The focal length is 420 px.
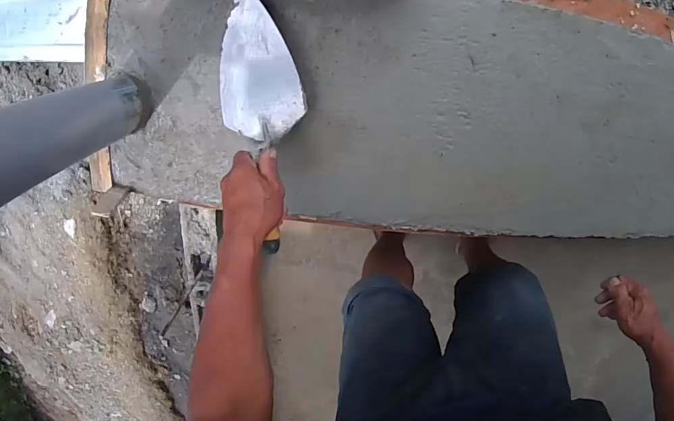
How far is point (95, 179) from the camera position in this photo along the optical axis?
620 mm

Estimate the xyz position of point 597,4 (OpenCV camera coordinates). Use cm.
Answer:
(41.3, -32.3, 50.7)

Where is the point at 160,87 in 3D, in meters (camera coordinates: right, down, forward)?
(-0.270, -0.172, 0.564)

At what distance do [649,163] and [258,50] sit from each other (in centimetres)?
65.9

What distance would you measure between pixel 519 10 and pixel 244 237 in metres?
0.47

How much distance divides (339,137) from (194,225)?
54.4 centimetres

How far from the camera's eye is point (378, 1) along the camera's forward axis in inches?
19.75

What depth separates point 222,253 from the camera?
42.5 cm

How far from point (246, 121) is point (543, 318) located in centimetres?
55.8

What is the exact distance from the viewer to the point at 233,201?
438mm

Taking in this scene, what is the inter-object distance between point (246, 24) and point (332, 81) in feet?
0.47

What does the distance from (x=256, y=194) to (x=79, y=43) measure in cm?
50.1

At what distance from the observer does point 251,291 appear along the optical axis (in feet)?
1.38

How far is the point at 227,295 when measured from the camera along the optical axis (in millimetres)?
398

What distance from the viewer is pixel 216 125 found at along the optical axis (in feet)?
1.92

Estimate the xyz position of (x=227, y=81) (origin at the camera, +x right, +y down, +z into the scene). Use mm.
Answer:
(-151, -167, 523)

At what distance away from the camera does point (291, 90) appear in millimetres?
513

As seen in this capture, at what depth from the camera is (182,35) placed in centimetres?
52.9
